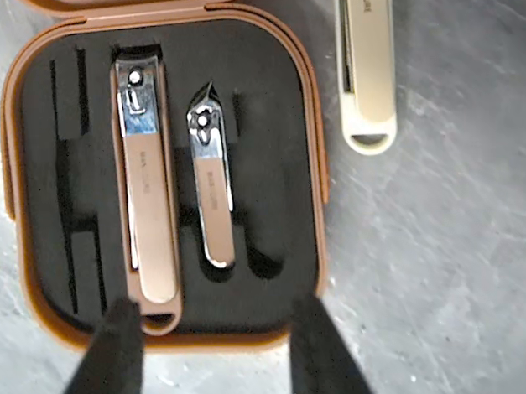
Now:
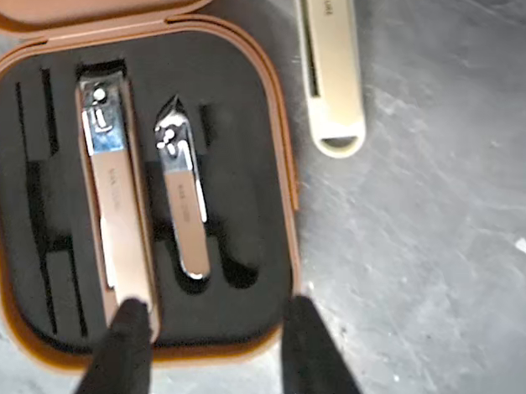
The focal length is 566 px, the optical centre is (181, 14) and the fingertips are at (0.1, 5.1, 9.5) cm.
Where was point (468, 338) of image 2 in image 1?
[487, 342]
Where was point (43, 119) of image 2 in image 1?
[75, 98]
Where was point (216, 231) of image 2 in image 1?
[243, 221]
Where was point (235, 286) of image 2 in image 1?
[259, 276]
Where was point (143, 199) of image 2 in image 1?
[171, 184]
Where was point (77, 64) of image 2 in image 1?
[113, 46]
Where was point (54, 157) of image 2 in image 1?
[85, 137]
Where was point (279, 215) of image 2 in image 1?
[309, 208]
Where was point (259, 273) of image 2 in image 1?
[284, 265]
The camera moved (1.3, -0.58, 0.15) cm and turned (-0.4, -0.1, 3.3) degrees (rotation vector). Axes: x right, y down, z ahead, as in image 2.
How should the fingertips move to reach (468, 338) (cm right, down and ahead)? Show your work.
Match in image 1: (487, 342)
Lens distortion: small
Without the rotation = (487, 342) rotated by (0.4, 0.1, -3.3) degrees = (505, 319)
Parallax in x = 505 - 468 = 37 px
Pixels from centre = 505 - 181 = 324 px
Depth = (focal length × move right - pixels from centre × move ahead) / parallax = (566 × 1.3 - 324 × 0.15) / 37 = (735.8 - 48.6) / 37 = 687.2 / 37 = 18.6 cm
Right of the camera ≈ 9.4 cm
Down from the camera ≈ 10.0 cm
Offset = (right, down, depth) - fingertips = (9.4, 10.0, 18.6) - (0.1, 5.1, 9.5) = (9.3, 4.9, 9.1) cm
Between the fingers? no
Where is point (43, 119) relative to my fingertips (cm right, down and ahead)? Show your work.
Match in image 1: (75, 98)
Lens distortion: small
Without the rotation = (75, 98) rotated by (0.4, 0.1, -3.3) degrees = (81, 100)
Parallax in x = 81 - 43 = 38 px
Pixels from centre = 81 - 181 = -100 px
Depth = (focal length × move right - pixels from centre × move ahead) / parallax = (566 × 1.3 - (-100) × 0.15) / 38 = (735.8 - (-15)) / 38 = 750.8 / 38 = 19.8 cm
Right of the camera ≈ -4.9 cm
Down from the camera ≈ 3.4 cm
Offset = (right, down, depth) - fingertips = (-4.9, 3.4, 19.8) - (0.1, 5.1, 9.5) = (-5.0, -1.7, 10.3) cm
Between the fingers? no
